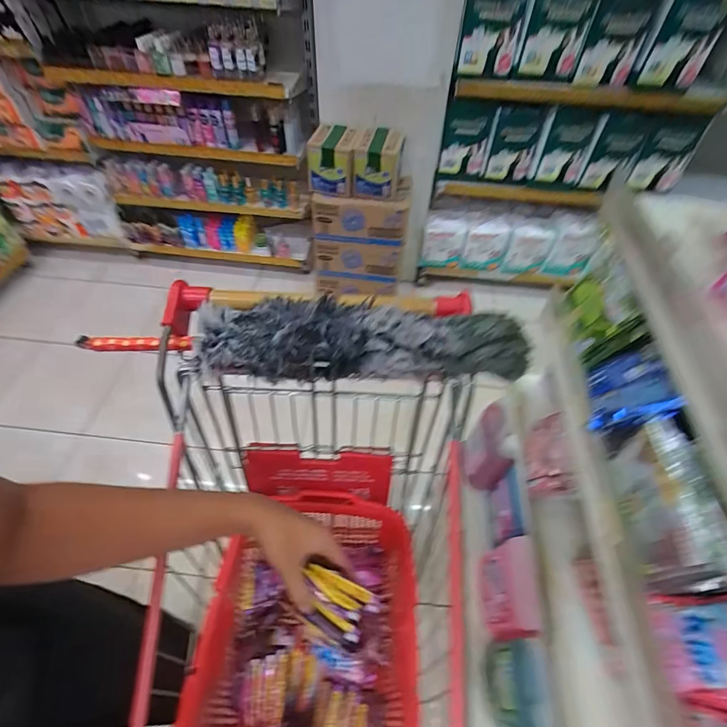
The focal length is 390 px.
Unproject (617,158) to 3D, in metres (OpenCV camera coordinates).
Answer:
(1.008, -0.814, 1.529)

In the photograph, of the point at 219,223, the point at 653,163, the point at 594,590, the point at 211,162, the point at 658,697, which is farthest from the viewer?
the point at 219,223

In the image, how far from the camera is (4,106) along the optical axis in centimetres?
180.5

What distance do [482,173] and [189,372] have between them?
1538 millimetres

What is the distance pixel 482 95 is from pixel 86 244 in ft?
7.340

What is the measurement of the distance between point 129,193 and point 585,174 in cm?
217.0

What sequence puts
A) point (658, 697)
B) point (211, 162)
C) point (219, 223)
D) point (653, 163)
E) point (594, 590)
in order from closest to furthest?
point (658, 697), point (594, 590), point (653, 163), point (211, 162), point (219, 223)

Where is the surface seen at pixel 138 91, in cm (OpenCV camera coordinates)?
(-93.1, -112.7, 159.9)

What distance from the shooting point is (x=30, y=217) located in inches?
85.55

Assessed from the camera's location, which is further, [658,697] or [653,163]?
[653,163]

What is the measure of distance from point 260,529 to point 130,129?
2.110 m

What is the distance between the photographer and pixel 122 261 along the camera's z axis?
230.0 centimetres

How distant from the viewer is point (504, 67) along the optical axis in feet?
4.242

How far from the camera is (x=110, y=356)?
2009mm

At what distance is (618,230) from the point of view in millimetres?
567

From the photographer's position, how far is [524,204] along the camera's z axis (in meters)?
1.735

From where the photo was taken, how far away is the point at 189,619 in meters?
0.573

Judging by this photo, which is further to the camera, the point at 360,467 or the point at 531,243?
the point at 531,243

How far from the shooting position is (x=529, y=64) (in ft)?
4.127

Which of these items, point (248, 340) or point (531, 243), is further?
point (531, 243)

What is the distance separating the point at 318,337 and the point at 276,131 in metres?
1.569

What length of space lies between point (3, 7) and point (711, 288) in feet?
8.362

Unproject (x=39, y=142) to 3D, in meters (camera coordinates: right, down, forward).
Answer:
(-1.614, -1.103, 1.921)
